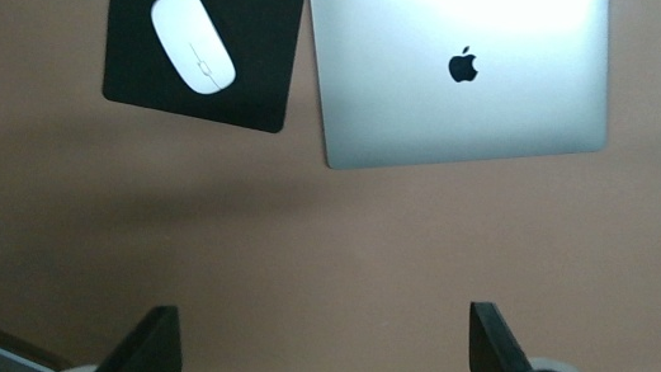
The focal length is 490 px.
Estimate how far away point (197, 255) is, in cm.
58.6
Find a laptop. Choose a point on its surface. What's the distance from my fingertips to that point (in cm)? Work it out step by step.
Where the fingertips would meet: pixel (327, 314), depth ~ 16.4 cm
Laptop: pixel (453, 60), depth ~ 51.6 cm
Forward = object depth - fingertip depth = 51.6 - 16.4 = 35.2 cm
Right of the fingertips ~ 11.0 cm
Down from the fingertips ~ -13.4 cm
Total distance = sqrt(forward**2 + right**2 + down**2) = sqrt(35.2**2 + 11.0**2 + (-13.4)**2) = 39.2 cm
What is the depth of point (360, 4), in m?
0.51
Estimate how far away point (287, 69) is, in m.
0.53
